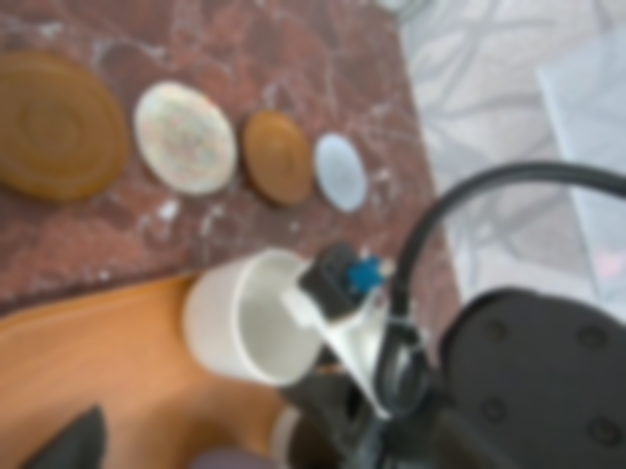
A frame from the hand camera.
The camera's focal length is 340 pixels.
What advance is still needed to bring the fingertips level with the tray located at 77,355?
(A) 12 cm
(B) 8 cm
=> A
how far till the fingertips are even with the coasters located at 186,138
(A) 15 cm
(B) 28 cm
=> B
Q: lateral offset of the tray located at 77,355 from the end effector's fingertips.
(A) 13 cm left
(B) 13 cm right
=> A
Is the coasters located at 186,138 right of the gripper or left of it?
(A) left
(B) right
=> A
